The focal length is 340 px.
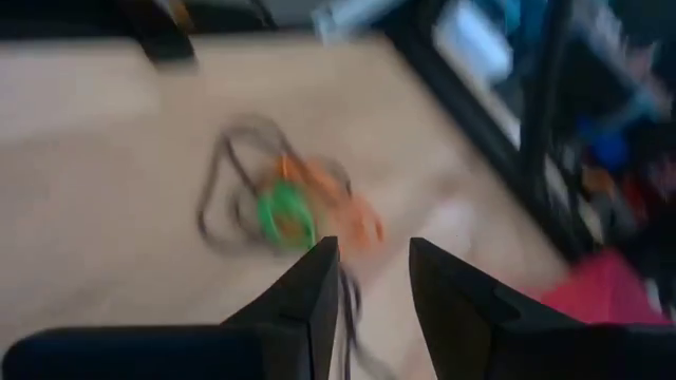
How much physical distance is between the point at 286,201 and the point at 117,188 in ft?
0.25

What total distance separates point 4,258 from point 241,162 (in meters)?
0.10

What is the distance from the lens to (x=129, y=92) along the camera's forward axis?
0.17m

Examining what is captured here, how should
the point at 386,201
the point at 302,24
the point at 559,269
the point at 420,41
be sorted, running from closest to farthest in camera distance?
1. the point at 386,201
2. the point at 302,24
3. the point at 559,269
4. the point at 420,41

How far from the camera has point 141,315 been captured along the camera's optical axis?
4.94 inches

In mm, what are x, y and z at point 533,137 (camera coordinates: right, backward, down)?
(195, -346, -55)

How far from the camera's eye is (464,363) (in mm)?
68

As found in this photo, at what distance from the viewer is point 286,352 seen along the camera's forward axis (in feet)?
0.15

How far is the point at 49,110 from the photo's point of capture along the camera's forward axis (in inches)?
5.61

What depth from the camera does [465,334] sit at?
0.07 m

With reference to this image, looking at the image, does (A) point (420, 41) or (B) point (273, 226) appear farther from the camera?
(A) point (420, 41)

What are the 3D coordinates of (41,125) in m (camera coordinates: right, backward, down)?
(-0.122, -0.138, -0.027)

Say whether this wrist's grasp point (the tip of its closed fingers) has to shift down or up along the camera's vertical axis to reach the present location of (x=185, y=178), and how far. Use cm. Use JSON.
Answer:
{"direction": "up", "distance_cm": 2.5}

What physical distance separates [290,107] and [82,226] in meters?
0.14

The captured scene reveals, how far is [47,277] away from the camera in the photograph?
0.12 m

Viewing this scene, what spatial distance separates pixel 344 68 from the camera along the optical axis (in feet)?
1.01

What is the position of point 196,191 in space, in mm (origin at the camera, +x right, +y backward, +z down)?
(-69, -163, 0)

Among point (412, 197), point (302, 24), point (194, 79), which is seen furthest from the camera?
point (302, 24)

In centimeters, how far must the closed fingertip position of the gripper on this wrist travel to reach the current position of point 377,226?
11.8

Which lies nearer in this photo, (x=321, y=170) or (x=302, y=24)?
(x=321, y=170)

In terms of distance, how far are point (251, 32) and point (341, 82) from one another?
0.266ft

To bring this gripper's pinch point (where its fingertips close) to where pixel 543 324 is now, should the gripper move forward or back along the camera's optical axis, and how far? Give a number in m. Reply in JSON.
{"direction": "back", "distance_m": 0.051}

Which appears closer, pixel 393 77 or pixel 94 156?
pixel 94 156

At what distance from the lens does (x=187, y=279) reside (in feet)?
0.46

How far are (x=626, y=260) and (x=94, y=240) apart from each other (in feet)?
1.44

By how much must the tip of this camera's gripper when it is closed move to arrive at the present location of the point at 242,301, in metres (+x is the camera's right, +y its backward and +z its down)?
(-0.054, -0.041, 0.029)

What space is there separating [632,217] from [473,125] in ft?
0.60
